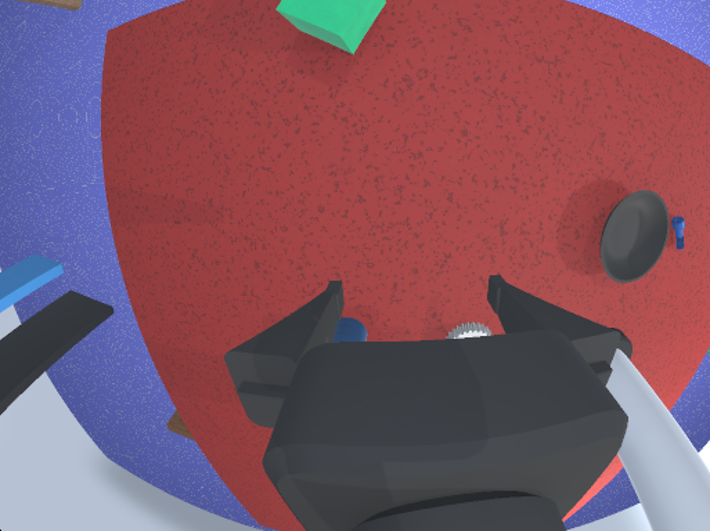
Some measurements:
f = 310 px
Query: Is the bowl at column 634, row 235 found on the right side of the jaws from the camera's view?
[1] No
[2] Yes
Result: 2
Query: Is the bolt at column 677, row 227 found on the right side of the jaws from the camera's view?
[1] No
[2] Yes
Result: 2
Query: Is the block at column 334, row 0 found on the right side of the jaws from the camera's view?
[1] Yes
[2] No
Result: 2
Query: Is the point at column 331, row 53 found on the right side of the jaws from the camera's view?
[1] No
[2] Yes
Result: 1
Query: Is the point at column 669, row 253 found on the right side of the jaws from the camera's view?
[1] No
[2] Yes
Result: 2
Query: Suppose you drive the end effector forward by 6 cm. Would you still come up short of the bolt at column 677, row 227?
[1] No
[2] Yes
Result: 2
